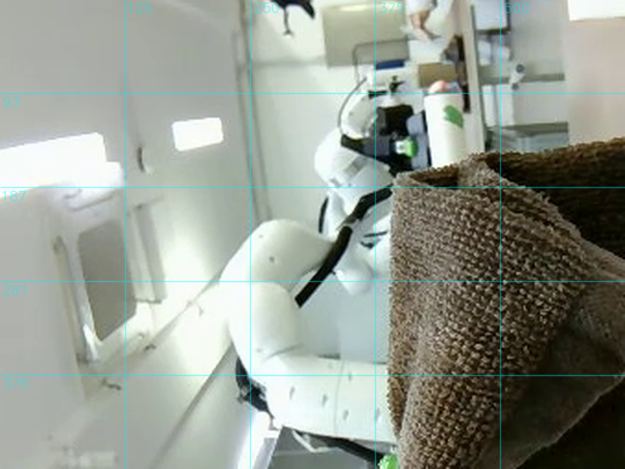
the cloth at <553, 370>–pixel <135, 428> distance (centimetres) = 337
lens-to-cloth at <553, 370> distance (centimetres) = 10
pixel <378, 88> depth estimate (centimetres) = 111
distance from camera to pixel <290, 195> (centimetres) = 565
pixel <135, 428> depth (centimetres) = 320
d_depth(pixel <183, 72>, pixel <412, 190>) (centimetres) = 448
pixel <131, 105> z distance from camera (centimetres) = 378
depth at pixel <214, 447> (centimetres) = 412
